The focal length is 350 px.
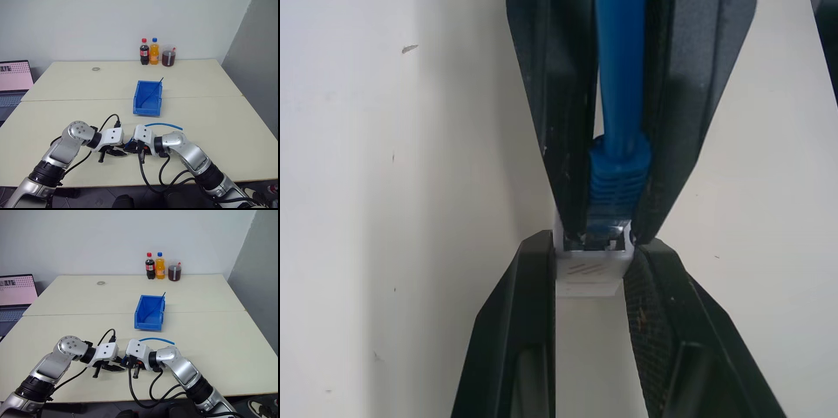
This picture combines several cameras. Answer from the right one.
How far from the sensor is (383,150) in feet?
0.416

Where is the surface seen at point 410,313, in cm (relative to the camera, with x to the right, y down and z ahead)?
(-4.8, 3.3, 10.9)

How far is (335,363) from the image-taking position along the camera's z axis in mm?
105

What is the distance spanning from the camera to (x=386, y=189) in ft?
0.401

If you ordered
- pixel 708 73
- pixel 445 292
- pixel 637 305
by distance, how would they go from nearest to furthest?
pixel 708 73 → pixel 637 305 → pixel 445 292

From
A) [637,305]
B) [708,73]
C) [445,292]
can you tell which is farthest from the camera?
[445,292]

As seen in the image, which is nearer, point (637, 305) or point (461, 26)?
point (637, 305)

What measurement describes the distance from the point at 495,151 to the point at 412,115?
36 millimetres

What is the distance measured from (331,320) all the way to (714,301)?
11.3 centimetres

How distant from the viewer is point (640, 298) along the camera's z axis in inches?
3.06

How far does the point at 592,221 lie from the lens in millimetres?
72

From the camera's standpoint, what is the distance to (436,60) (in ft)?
0.456

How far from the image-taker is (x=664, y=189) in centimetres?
6.3

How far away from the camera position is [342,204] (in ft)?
0.394

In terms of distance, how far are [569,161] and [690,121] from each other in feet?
0.071

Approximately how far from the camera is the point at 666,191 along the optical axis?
6.3cm

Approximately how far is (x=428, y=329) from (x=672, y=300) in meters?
0.078

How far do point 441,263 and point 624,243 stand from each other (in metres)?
0.065

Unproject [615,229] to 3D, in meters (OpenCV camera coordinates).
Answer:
(0.012, 0.004, 0.075)

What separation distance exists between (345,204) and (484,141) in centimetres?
5.4

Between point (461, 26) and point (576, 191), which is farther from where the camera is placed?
point (461, 26)

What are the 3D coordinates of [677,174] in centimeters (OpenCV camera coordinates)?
(2.1, -0.6, 6.1)

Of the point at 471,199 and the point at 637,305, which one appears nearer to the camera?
the point at 637,305
